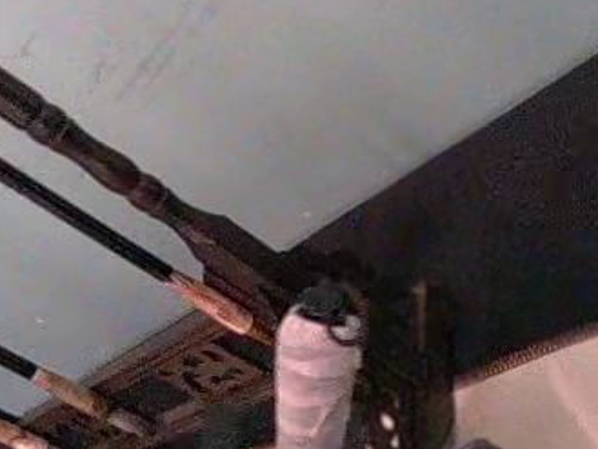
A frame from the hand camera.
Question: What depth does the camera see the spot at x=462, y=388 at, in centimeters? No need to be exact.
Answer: around 31 cm

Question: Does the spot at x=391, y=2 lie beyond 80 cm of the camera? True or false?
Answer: false

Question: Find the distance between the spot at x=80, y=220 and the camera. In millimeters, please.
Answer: around 243 mm

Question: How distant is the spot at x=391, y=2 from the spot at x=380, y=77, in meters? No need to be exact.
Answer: around 0.05 m

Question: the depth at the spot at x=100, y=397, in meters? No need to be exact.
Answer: around 0.35 m

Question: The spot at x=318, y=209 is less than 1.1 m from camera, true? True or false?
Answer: true

